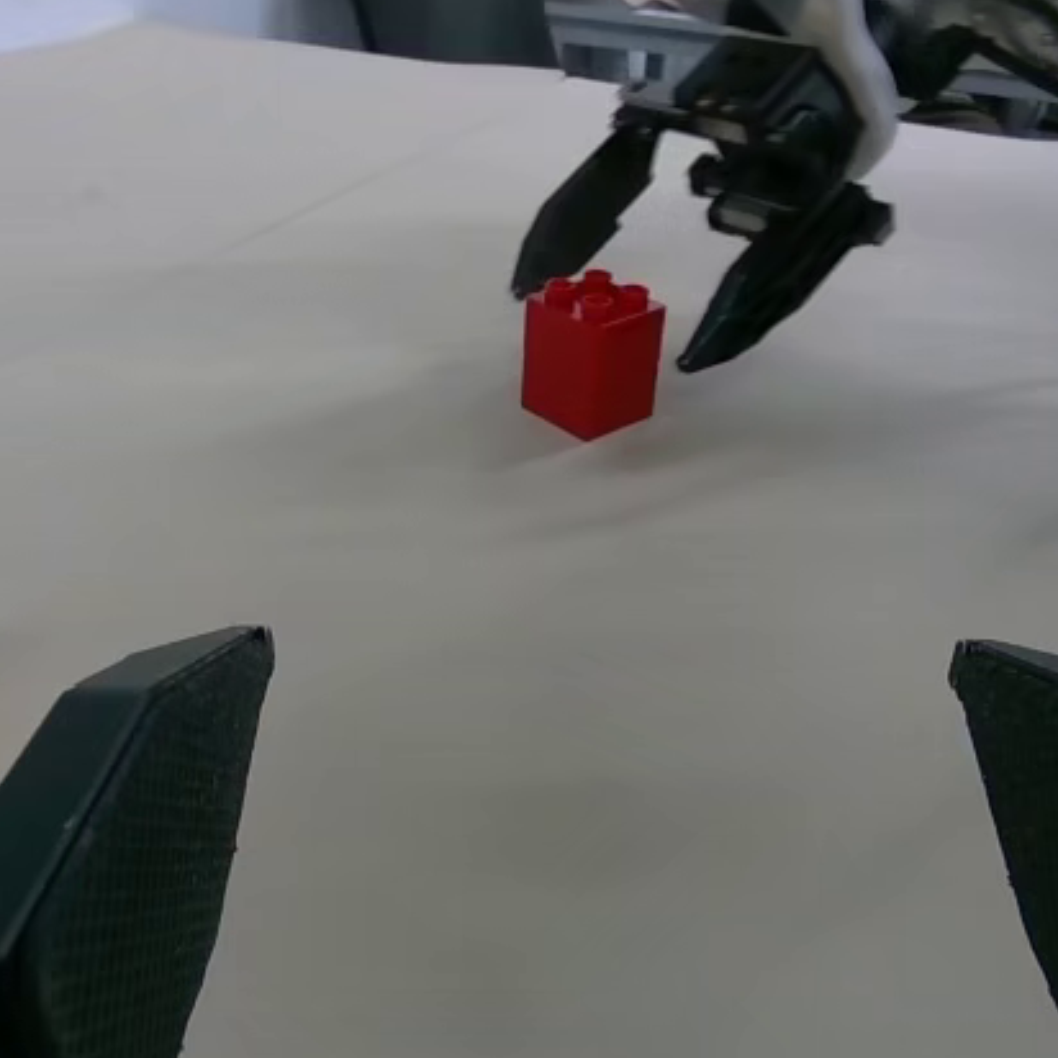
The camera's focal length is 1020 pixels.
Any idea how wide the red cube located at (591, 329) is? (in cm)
4.1

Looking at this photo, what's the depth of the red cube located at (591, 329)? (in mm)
295

